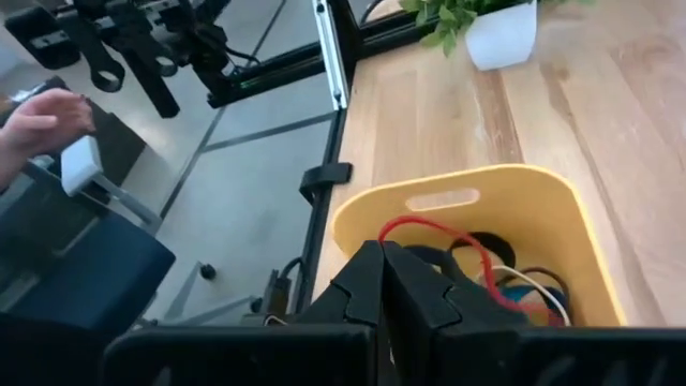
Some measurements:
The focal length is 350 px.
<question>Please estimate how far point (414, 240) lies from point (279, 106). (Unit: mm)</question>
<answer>About 2088 mm, straight-line.</answer>
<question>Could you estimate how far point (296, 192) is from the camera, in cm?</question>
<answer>161.8 cm from the camera.</answer>
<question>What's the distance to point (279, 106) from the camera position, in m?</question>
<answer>Roughly 2.206 m.</answer>
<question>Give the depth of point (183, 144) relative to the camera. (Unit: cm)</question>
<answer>About 243.4 cm from the camera.</answer>
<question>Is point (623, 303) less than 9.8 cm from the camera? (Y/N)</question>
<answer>N</answer>
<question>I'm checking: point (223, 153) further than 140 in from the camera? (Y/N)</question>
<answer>N</answer>
